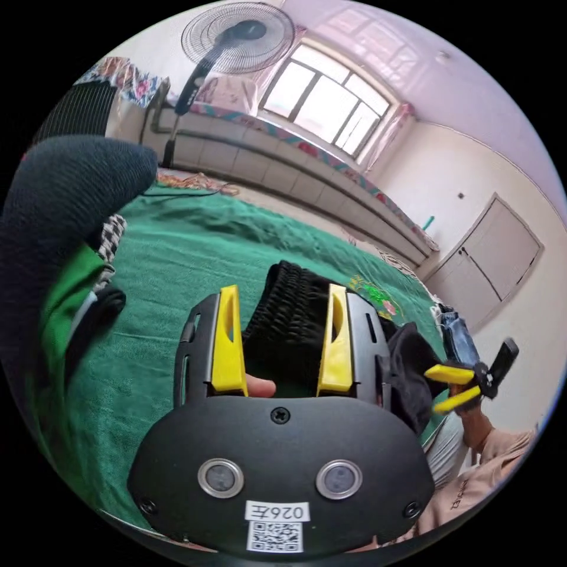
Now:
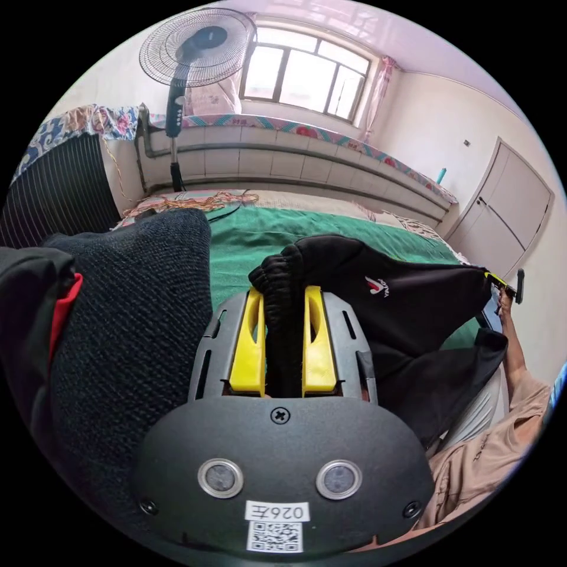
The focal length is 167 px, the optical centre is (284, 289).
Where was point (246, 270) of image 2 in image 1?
[197, 251]
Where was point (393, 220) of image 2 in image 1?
[373, 250]
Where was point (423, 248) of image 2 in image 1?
[400, 282]
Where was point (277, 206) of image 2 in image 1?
[256, 204]
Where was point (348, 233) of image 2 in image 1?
[324, 246]
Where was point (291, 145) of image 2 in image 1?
[289, 158]
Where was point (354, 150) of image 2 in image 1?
[349, 179]
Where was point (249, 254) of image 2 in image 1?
[206, 237]
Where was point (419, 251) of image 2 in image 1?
[396, 284]
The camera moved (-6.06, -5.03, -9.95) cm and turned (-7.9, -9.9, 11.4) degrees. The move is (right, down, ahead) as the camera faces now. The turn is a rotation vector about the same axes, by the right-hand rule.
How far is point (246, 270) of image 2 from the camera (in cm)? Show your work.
Same point in image 1: (197, 251)
Lens distortion: too large to triangulate
Depth by eye ≈ 48.1 cm
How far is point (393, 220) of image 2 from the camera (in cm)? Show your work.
Same point in image 1: (373, 250)
Lens distortion: too large to triangulate
Depth by eye ≈ 98.3 cm
